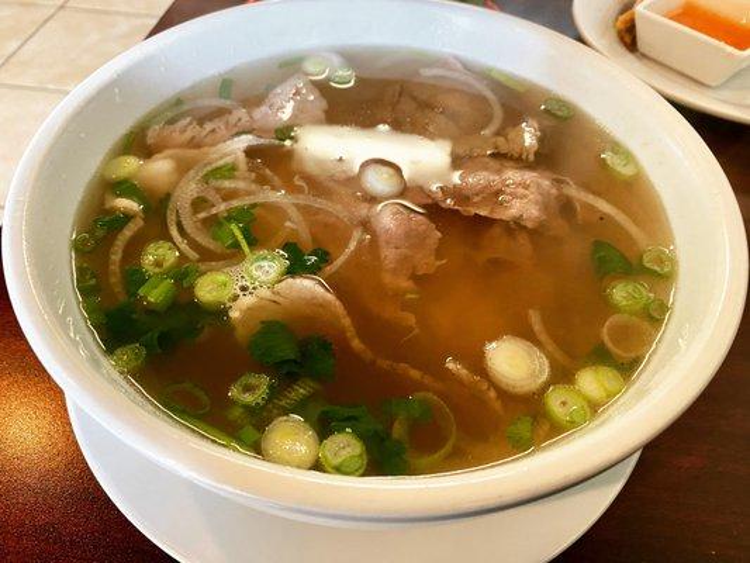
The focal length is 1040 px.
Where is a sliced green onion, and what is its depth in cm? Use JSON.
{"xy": [442, 424], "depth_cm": 27.1}
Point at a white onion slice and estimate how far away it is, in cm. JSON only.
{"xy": [517, 365], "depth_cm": 28.3}
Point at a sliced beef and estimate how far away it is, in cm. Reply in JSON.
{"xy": [503, 193], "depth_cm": 32.4}
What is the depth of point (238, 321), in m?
0.287
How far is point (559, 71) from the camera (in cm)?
34.2
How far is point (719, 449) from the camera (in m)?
0.276
